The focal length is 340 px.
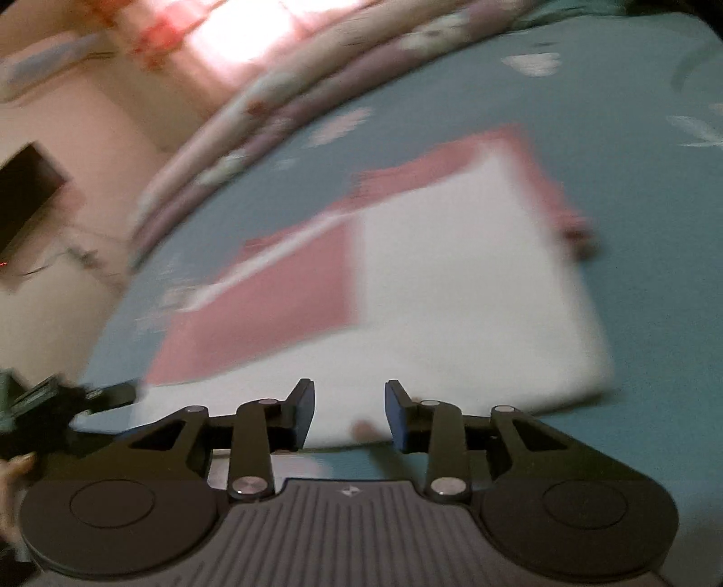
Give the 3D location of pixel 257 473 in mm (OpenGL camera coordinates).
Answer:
(-20, -34, -63)

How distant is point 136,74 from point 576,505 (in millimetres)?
2915

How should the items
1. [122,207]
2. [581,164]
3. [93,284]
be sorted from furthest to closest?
[122,207] > [93,284] > [581,164]

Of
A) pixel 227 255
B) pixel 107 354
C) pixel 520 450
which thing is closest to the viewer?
pixel 520 450

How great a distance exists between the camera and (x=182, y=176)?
914mm

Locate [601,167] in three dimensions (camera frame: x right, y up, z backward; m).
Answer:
(0.174, 0.101, -0.174)

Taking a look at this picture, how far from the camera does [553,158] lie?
0.207 m

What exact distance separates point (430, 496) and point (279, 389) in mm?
181

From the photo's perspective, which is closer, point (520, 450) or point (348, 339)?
point (520, 450)

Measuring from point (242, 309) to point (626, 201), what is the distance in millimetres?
329

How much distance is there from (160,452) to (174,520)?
0.024m

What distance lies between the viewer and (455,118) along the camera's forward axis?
33.8 centimetres

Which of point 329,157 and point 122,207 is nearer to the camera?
point 329,157

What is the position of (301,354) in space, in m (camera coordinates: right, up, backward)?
(-0.036, -0.030, -0.230)

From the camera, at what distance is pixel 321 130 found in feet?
2.123

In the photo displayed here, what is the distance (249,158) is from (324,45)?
37.8cm

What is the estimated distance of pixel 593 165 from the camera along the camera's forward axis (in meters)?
0.179

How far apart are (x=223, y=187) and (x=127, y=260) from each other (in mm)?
1109

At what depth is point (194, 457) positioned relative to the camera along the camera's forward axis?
70mm

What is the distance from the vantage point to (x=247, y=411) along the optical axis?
9.5 cm

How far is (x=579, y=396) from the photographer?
113mm

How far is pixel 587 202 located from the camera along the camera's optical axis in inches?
6.60
